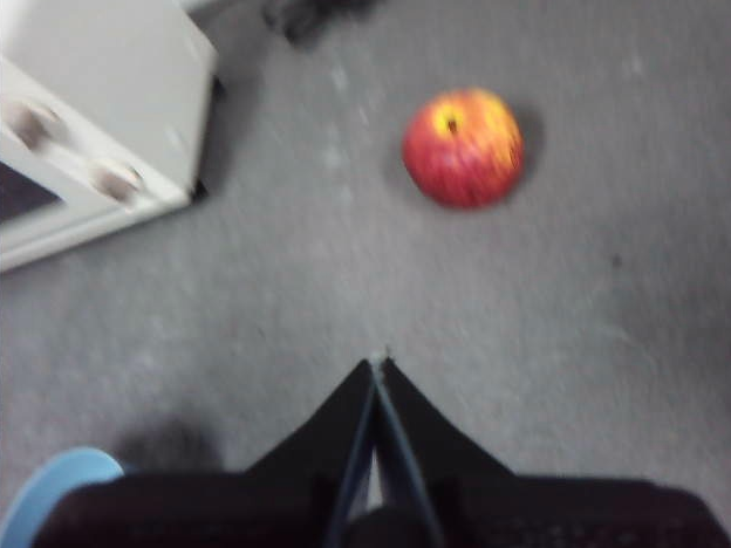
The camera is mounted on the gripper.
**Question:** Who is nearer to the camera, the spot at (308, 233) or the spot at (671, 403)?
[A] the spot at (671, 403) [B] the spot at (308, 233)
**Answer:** A

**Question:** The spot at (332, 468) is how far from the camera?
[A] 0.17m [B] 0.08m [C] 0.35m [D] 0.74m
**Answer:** B

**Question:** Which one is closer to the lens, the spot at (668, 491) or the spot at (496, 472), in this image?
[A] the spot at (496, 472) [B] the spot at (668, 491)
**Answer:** B

